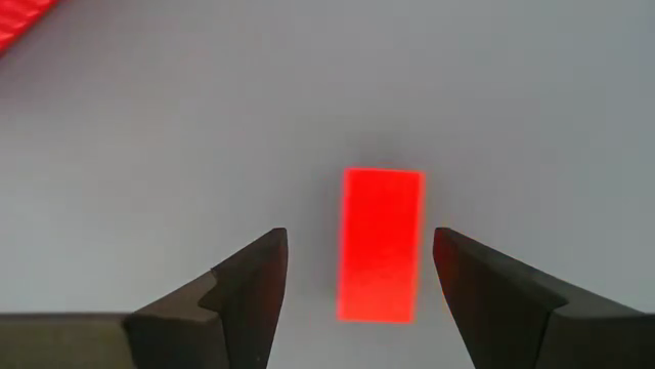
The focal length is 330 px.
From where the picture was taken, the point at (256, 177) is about 14 cm away.
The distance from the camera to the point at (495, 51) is 14 cm.
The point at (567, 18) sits 14 cm from the camera.
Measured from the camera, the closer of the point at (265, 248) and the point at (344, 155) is the point at (265, 248).
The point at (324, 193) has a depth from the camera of 14 cm.
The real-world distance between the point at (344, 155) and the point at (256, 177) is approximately 4 cm.
